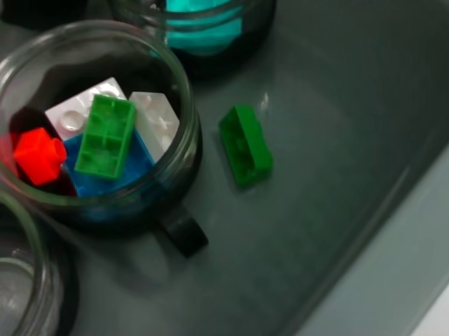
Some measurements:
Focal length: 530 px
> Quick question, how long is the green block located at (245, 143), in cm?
3.3
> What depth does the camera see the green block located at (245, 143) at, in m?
0.226
